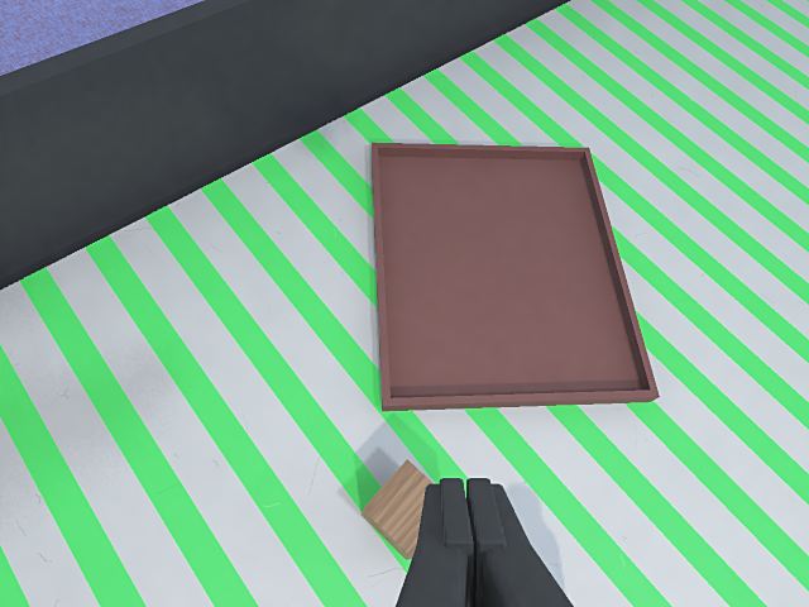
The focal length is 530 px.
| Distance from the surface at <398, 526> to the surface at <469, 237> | 11.3 in |
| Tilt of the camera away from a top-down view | 27° |
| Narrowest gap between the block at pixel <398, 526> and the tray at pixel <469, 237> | 1.9 in |
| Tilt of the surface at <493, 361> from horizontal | 0° |
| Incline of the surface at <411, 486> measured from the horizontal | 0° |
